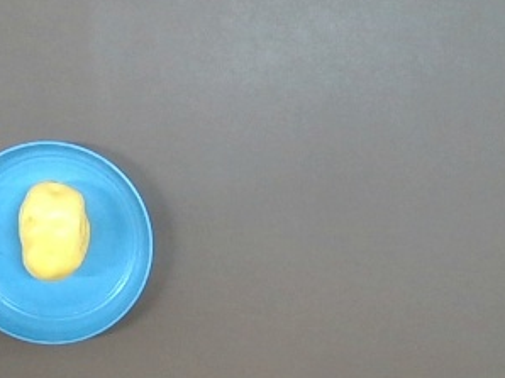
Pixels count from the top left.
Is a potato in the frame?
Yes
